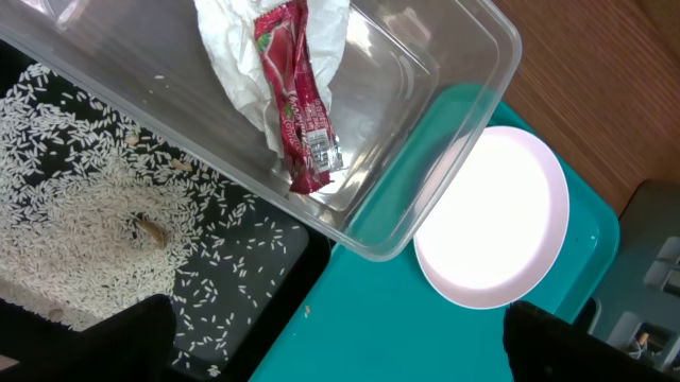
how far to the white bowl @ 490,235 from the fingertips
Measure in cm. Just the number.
31.6
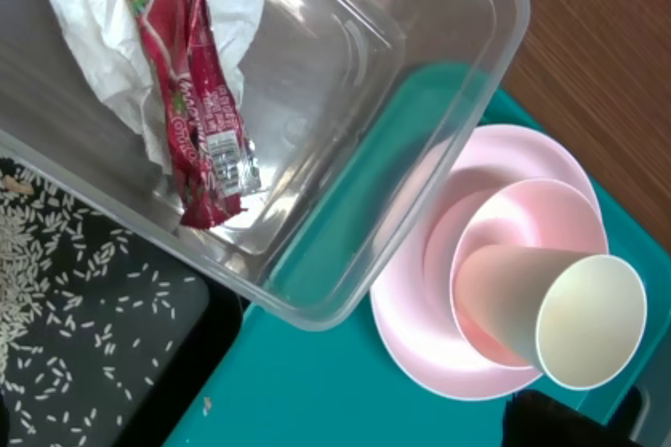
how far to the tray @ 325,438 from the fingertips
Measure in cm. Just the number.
28.0
